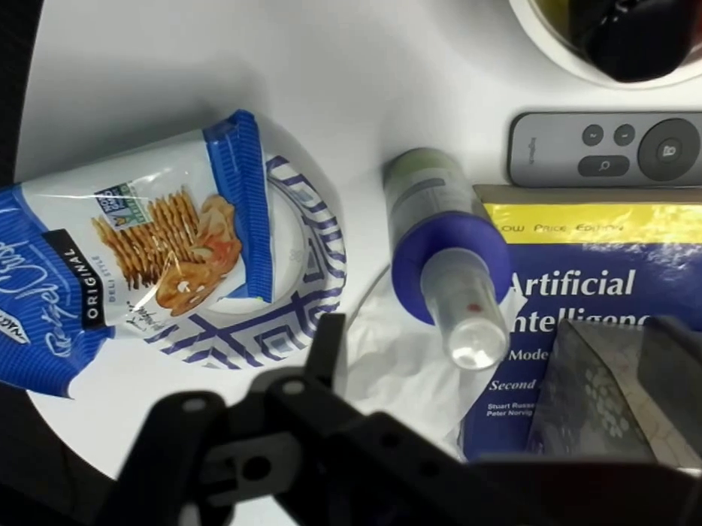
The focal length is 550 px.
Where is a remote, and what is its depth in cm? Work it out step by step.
Pixel: (624, 149)
Opposite edges: (622, 111), (622, 186)
Apparent size = 186 − 111 = 75 px
Actual size ≈ 4.5 cm
Depth = focal length × actual size ÷ apparent size = 550 × 4.5 ÷ 75 = 33.0 cm
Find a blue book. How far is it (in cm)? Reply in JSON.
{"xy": [640, 275], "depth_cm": 33.2}
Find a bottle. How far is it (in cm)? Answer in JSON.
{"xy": [448, 234], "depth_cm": 21.6}
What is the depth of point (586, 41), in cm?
25.4
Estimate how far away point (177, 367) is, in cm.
39.9
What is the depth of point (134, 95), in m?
0.32
